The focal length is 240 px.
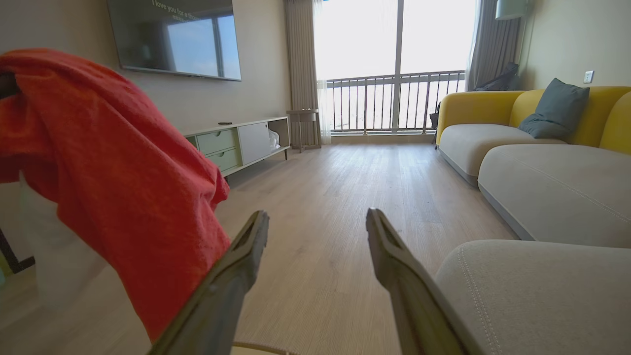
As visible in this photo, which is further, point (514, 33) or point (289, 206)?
point (514, 33)

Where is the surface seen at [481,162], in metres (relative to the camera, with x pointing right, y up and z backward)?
(1.063, 0.086, -1.535)

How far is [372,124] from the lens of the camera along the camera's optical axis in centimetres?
364.3

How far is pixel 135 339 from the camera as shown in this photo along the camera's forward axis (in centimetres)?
69.2

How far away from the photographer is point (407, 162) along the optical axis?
7.654ft

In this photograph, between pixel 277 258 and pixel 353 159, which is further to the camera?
pixel 353 159

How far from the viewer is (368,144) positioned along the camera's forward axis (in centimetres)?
340.3

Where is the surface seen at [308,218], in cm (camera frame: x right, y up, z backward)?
(-3.0, -23.3, -136.7)

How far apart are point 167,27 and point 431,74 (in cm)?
304.6

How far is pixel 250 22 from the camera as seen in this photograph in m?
2.584

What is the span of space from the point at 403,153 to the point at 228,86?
1955mm

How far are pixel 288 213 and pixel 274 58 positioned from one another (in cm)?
237.9

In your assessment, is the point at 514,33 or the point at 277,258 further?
the point at 514,33

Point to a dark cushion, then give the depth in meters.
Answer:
(554,111), 1.405 meters

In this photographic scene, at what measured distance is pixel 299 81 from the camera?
3.443 metres

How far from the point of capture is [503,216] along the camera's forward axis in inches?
45.17

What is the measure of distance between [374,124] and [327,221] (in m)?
2.662

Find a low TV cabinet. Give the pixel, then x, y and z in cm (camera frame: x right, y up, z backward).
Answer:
(236, 143), at (-59.1, 25.0, -187.2)

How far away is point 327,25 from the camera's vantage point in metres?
3.421
